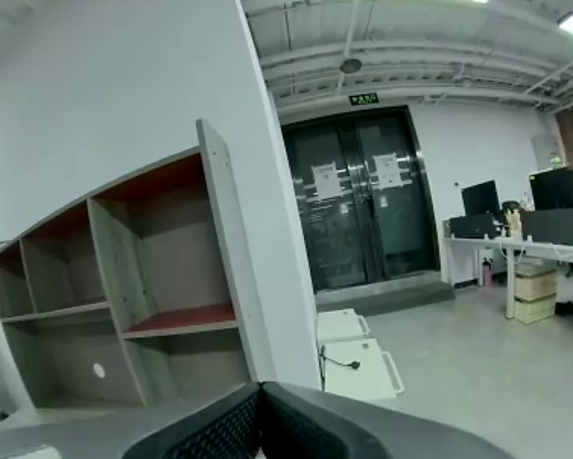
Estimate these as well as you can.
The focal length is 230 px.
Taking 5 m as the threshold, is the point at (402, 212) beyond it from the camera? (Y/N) N
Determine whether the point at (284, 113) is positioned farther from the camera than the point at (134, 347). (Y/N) Y
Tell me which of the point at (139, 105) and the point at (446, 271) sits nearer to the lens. the point at (139, 105)
